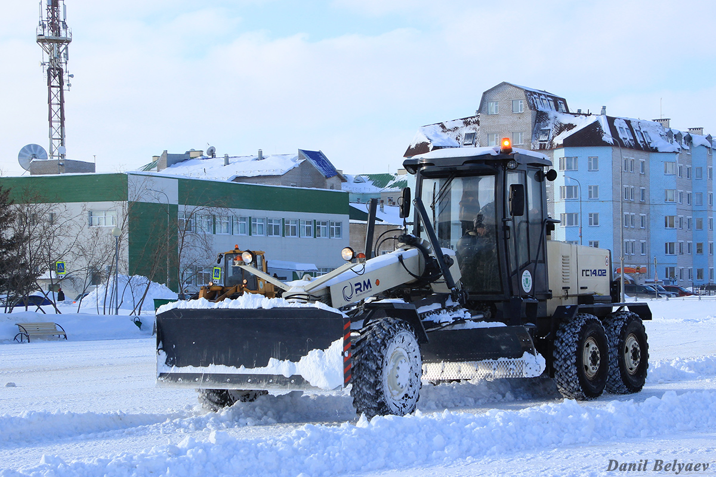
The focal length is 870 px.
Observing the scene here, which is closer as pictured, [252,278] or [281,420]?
[281,420]

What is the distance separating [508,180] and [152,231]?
42587 millimetres

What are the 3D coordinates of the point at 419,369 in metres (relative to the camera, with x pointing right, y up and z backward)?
(0.62, -1.31, -8.66)

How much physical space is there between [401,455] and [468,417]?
1.23 m

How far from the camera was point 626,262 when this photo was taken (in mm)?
71438

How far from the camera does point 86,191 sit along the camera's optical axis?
2053 inches

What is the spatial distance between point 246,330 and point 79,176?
46.6m

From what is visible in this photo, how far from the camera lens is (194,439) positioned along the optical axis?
22.2 ft

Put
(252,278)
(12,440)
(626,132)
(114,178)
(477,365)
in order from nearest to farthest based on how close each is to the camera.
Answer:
(12,440), (477,365), (252,278), (114,178), (626,132)

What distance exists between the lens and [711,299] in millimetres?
50250

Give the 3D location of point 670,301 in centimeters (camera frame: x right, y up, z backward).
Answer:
(1734, -349, -4803)

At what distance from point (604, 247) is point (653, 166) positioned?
30.8 ft

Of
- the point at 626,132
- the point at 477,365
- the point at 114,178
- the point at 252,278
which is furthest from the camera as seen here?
the point at 626,132

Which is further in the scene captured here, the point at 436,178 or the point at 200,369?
the point at 436,178

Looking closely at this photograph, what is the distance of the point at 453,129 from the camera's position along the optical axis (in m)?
72.3

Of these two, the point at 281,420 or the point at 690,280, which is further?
the point at 690,280

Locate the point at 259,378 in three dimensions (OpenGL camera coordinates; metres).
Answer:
(-0.94, -1.33, -8.23)

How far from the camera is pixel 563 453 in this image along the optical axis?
694 cm

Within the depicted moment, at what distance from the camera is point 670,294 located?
196 feet

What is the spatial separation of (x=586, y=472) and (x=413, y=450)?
1.33 m

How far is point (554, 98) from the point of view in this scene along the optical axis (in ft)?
241

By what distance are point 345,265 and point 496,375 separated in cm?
240

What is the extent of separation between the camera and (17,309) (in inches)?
1549
